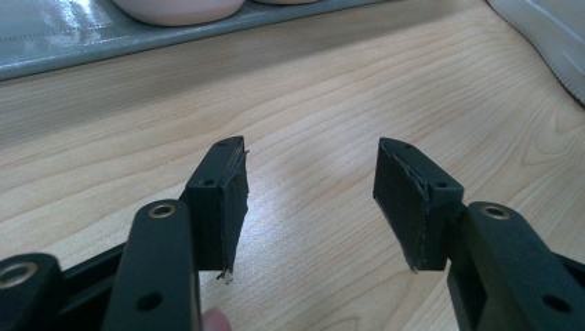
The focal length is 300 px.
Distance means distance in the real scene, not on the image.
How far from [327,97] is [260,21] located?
0.276ft

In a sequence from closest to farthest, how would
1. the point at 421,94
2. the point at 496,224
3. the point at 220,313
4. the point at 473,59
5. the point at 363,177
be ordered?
the point at 496,224 → the point at 220,313 → the point at 363,177 → the point at 421,94 → the point at 473,59

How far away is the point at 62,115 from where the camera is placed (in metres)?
0.155

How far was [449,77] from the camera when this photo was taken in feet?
0.857

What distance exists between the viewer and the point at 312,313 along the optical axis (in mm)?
132

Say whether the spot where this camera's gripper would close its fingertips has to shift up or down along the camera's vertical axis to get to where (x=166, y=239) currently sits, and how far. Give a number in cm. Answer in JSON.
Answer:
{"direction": "down", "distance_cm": 2.1}

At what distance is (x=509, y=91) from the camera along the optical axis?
0.894 feet

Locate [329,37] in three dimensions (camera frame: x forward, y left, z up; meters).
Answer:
(0.250, -0.031, 0.107)

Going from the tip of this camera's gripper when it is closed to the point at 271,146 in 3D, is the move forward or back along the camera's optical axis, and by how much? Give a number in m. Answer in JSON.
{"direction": "forward", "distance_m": 0.068}

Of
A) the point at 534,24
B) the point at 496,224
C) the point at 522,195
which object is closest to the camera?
the point at 496,224

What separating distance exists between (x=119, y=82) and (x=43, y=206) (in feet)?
0.266

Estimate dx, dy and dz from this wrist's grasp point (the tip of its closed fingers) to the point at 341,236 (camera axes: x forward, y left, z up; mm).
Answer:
(47, -21, -41)

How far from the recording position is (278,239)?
5.77 inches

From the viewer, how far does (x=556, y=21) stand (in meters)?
0.312

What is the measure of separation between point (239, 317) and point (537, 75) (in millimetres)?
361

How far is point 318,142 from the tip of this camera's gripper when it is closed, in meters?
0.079

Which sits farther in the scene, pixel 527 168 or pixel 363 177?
pixel 527 168

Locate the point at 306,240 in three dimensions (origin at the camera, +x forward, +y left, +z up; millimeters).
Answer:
(150, -7, -37)

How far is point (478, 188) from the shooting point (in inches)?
7.73

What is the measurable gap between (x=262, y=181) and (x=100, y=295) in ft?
0.343

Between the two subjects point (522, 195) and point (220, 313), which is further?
point (522, 195)

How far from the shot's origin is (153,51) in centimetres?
19.5

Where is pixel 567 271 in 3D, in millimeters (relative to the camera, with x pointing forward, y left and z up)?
(56, -51, -20)

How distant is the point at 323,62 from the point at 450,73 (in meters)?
0.122

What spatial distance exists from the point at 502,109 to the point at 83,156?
0.305 meters

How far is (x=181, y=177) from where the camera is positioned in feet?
0.499

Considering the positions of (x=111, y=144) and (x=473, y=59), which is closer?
(x=111, y=144)
